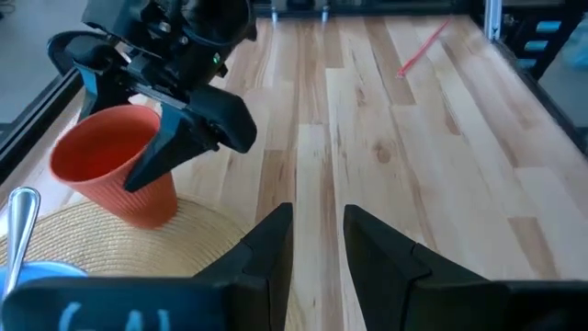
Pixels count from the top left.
**Tell me the distance from the viewpoint to the surface at (428, 28).
A. 394 millimetres
B. 608 millimetres
C. 255 millimetres**
B

**How far away does the surface at (279, 154) sit from the point where this was shot?
A. 386 millimetres
B. 273 millimetres
C. 137 millimetres
D. 194 millimetres**
A

**Let me know whether the surface at (220, 175) is farther from the camera than 300 millimetres.
A. Yes
B. No**
A

